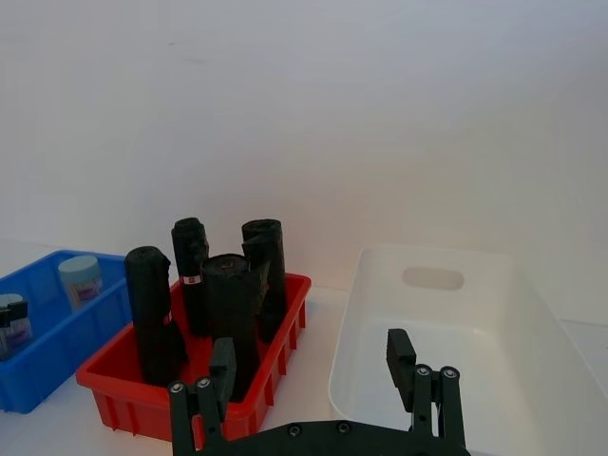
Prompt: the depth at the white box located at <531, 381>? Use a full sentence.
Response: Relative to the camera, the white box located at <531, 381> sits at a depth of 14.8 inches.

Prompt: Straight-line distance, the surface at <147, 309> to the white box located at <531, 381>? Use a full sentence.
Response: The Euclidean distance from the surface at <147, 309> to the white box located at <531, 381> measures 15.5 inches.

Prompt: How far from the camera would you say the surface at <306, 170> is? Use a full sentence.
Response: From where the picture was taken, the surface at <306, 170> is about 22.0 inches away.

Prompt: How far from the surface at <183, 330> is the surface at <96, 199>? Use a full sentence.
Response: From the surface at <96, 199> to the surface at <183, 330> it is 13.7 inches.

Prompt: The surface at <307, 254> is how far from the camera? Use a full sentence.
Response: Along the camera's viewing axis, the surface at <307, 254> is 24.1 inches out.

Prompt: Using depth, how far is the surface at <306, 170> from the surface at <307, 254>? Use a full sentence.
Response: Between the surface at <306, 170> and the surface at <307, 254>, the distance is 5.5 inches.

Prompt: Depth of the surface at <183, 330> from the viewer? Use a full sentence.
Response: The camera sees the surface at <183, 330> at a depth of 19.6 inches.

